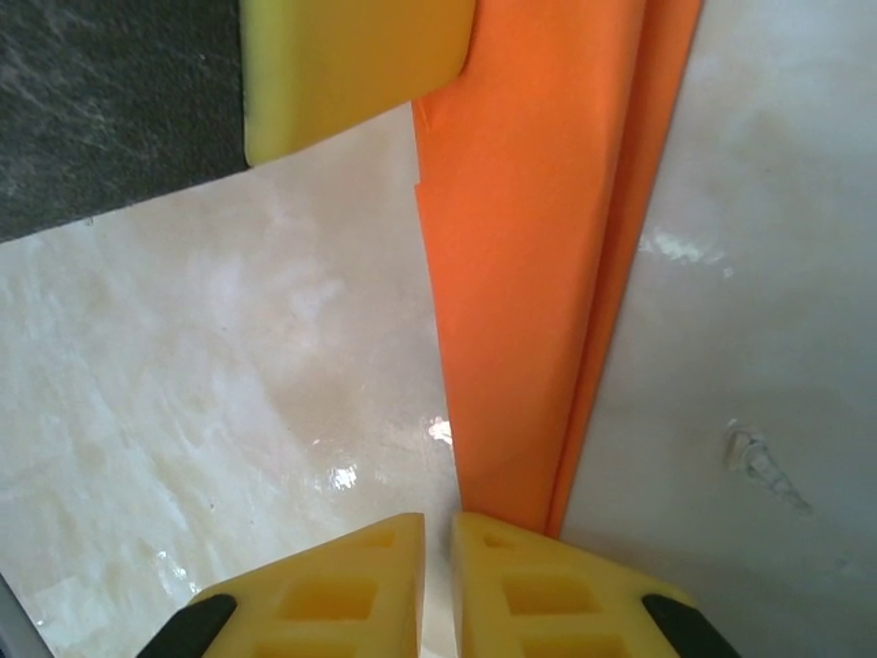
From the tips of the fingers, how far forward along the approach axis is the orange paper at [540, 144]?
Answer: Approx. 1.2 centimetres.
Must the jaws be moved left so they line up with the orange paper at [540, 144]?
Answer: No
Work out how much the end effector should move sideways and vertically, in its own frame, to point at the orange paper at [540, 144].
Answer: 1.4 centimetres right; 6.3 centimetres up.
